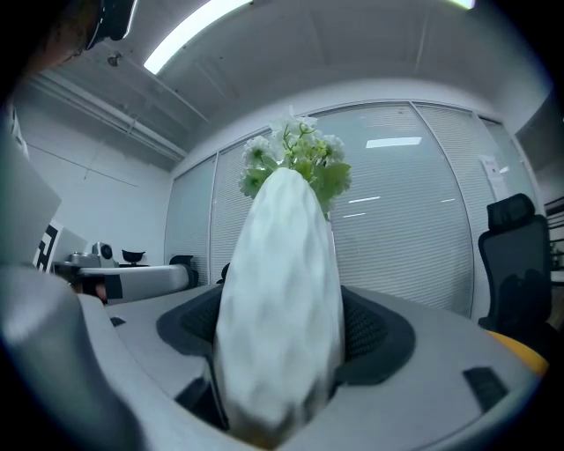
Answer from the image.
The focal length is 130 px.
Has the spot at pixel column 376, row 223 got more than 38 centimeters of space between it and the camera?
Yes

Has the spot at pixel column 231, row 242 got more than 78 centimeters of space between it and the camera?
Yes

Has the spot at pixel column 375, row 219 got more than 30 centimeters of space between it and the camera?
Yes

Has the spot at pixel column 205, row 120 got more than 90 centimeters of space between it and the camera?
Yes

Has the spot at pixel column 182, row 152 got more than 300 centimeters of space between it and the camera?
No

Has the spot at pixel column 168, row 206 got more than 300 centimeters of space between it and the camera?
No

